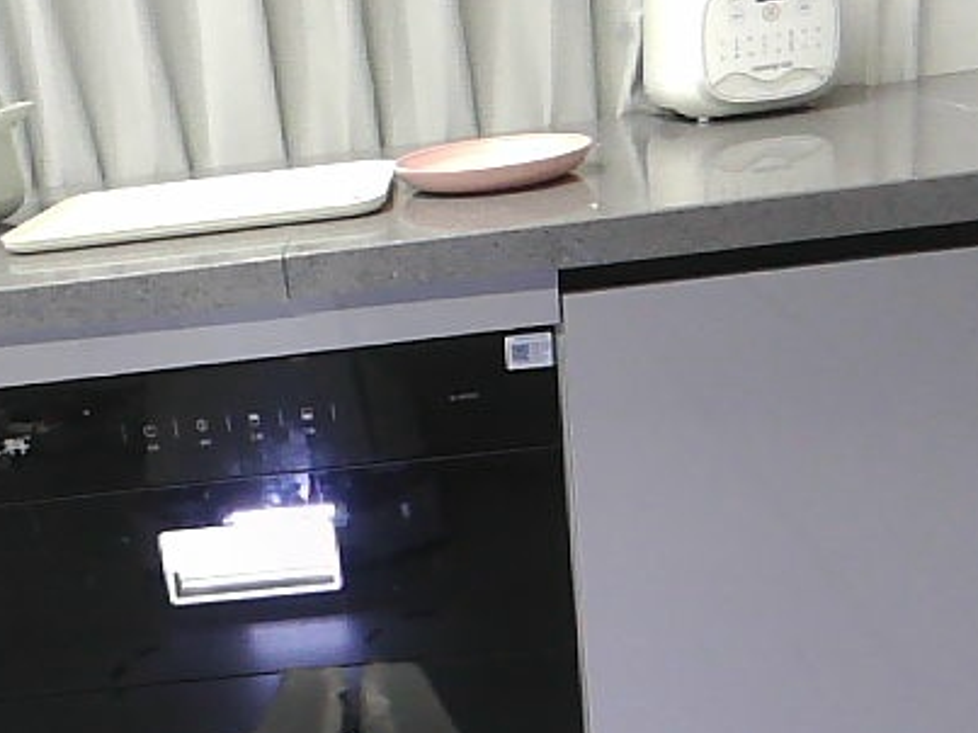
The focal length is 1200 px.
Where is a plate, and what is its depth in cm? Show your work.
Pixel: (476, 158)
Opposite edges: (396, 174), (585, 153)
Apparent size = √((585 - 396)² + (174 - 153)²) = 190 px
Real size ≈ 19.1 cm
Distance = focal length · real size / apparent size = 1200 · 19.1 / 190 = 120.6 cm
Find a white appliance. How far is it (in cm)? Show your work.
Pixel: (738, 37)
Opposite edges: (644, 15), (838, 15)
Apparent size = 838 - 644 = 194 px
Real size ≈ 20.7 cm
Distance = focal length · real size / apparent size = 1200 · 20.7 / 194 = 128.0 cm
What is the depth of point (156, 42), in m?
1.560
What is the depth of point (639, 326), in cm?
102.6
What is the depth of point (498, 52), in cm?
154.2
